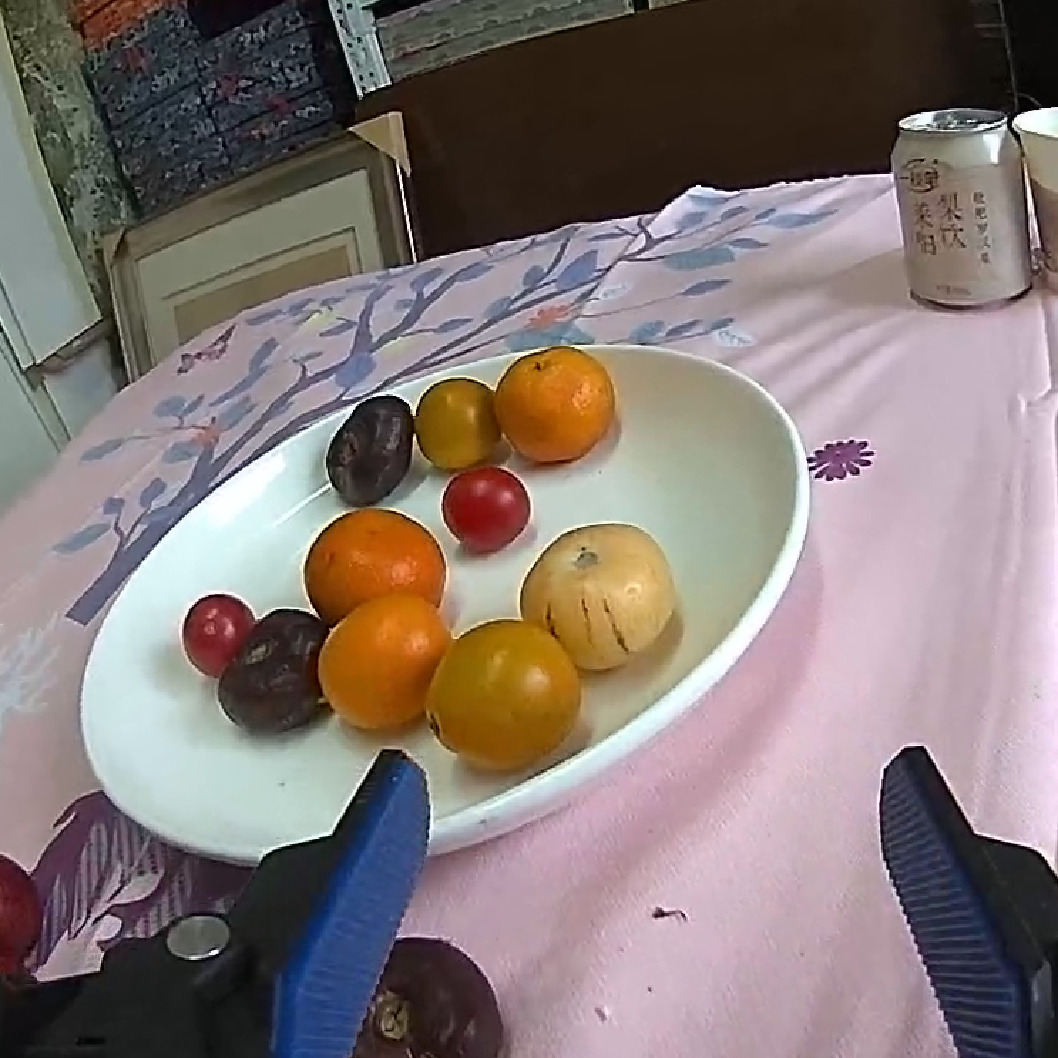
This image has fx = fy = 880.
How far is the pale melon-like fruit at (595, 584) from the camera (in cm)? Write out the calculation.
Actual span ≈ 4.1 cm
Edge pixels: (552, 542), (658, 645)
Span in the image = sqrt((658 - 552)^2 + (645 - 542)^2) = 148 px
Depth = focal length * actual span / span in the image = 880 * 4.1 / 148 = 24.4 cm
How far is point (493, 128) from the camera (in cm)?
115.1
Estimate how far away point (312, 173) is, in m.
1.193
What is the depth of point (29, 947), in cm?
19.7
